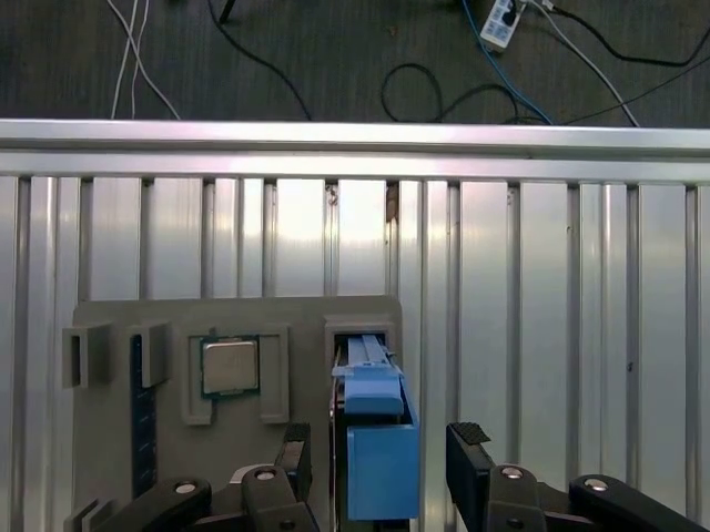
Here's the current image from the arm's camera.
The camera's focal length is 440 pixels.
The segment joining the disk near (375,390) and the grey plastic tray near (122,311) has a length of 21.3 centimeters.
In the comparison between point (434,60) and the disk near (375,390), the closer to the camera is the disk near (375,390).
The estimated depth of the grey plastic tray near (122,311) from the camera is 27.6 centimeters.
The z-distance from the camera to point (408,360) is 28.5 centimeters.
